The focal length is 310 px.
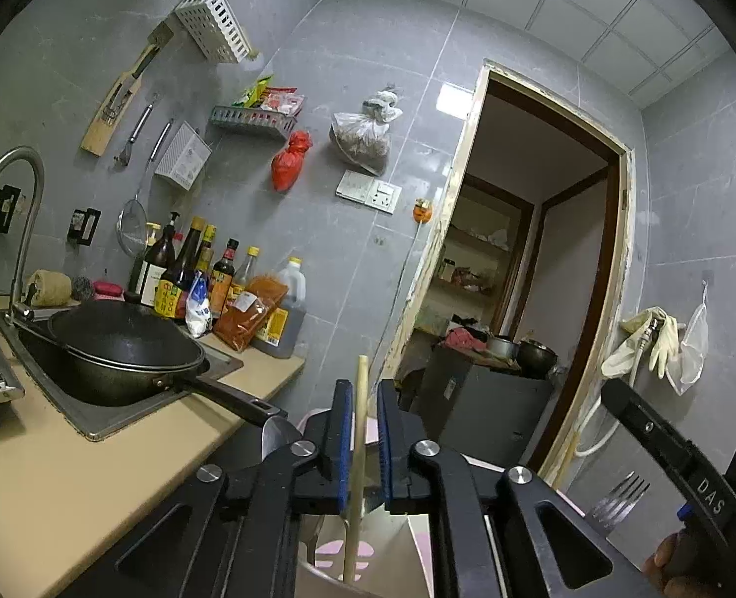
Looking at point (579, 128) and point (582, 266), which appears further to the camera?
point (582, 266)

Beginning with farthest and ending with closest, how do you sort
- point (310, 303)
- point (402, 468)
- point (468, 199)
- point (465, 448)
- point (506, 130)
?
point (468, 199), point (506, 130), point (465, 448), point (310, 303), point (402, 468)

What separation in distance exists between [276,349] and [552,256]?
68.20 inches

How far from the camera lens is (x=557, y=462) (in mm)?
817

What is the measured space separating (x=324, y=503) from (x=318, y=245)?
31.42 inches

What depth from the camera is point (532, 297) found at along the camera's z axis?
1.788 metres

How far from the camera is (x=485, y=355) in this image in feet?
4.474

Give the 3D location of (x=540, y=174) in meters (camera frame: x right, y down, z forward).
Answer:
(1.182, -0.865, 1.722)

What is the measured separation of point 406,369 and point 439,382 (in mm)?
706

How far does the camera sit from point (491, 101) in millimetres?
1318

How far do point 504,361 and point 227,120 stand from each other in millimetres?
1455

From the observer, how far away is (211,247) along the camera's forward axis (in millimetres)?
819

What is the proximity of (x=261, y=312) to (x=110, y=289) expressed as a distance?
0.402 m

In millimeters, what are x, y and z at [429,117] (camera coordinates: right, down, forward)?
(198, -578, 832)

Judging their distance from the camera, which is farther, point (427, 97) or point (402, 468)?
point (427, 97)

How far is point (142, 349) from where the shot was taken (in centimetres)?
34.3

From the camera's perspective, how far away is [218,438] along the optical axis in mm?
308

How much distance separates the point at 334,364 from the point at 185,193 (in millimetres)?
688

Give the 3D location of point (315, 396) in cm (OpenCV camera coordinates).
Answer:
(-14.9, 27.5, 82.3)

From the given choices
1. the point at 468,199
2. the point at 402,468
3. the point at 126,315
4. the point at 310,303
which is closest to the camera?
the point at 402,468

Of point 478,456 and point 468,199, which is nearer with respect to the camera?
point 478,456

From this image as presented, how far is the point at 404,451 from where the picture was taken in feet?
0.257

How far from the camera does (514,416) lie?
3.915 feet
